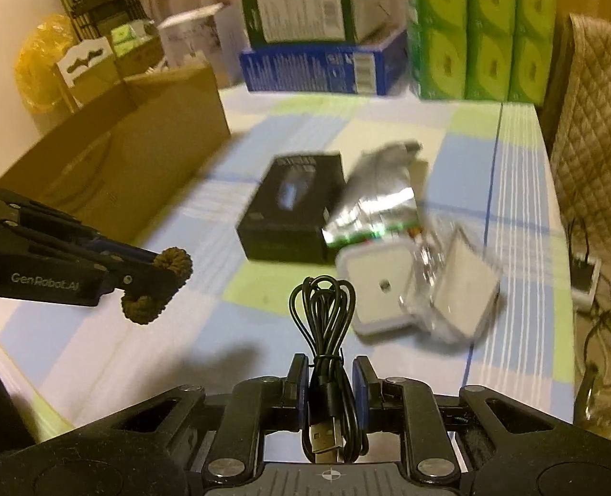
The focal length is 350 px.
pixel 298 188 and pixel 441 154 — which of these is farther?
pixel 441 154

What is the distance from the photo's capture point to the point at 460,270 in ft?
0.77

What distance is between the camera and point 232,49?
0.67 m

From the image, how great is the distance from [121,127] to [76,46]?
1481 millimetres

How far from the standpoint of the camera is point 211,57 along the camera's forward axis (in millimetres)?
656

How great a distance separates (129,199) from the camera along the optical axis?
393mm

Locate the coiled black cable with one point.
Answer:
(325, 331)

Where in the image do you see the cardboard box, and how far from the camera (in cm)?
[126, 159], 37.2 cm

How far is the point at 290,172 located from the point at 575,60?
565 mm

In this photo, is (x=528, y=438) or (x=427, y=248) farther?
(x=427, y=248)

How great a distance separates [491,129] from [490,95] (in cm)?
10.8

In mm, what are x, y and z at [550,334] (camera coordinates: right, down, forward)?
(204, 68, 242)

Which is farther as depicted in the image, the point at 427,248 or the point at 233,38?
the point at 233,38

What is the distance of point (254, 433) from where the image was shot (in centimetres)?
6.6

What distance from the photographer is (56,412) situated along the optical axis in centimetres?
25.6

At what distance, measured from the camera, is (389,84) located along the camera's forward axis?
572 mm

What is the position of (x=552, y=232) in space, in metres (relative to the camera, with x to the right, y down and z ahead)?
(0.263, -0.022, 0.317)

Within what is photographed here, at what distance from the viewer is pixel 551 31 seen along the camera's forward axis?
0.41 m

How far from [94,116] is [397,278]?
0.55 m
